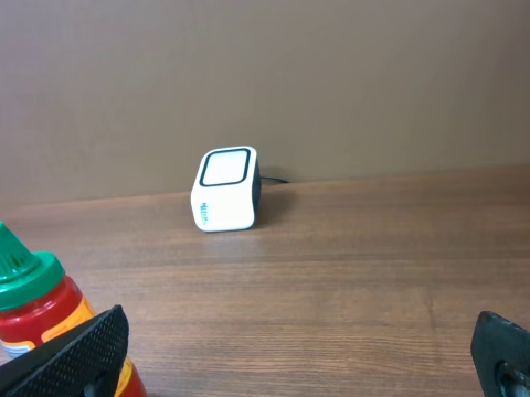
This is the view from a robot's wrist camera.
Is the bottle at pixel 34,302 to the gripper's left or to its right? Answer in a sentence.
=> To grasp the bottle at pixel 34,302, the jaws have to slide left.
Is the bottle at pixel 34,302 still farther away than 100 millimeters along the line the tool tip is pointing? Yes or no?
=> No
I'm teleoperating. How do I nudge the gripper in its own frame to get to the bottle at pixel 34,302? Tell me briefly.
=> Go 144 millimeters left, 61 millimeters down and 78 millimeters forward.
